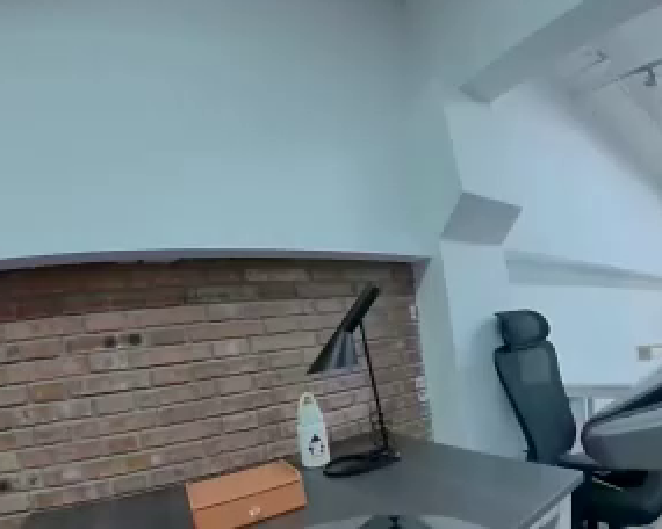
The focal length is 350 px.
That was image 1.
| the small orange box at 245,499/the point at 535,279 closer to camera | small orange box at 245,499 |
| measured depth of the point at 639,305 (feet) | 9.9 |
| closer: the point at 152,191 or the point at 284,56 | point at 152,191 |
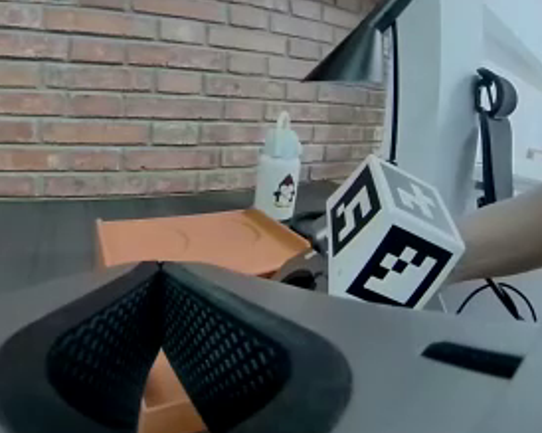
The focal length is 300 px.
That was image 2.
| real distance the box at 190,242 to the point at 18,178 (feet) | 1.4 |
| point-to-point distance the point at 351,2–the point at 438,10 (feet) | 1.0 |
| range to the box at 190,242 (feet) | 1.2 |
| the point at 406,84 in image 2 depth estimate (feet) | 3.3 |
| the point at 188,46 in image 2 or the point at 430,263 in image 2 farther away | point at 188,46 in image 2 |
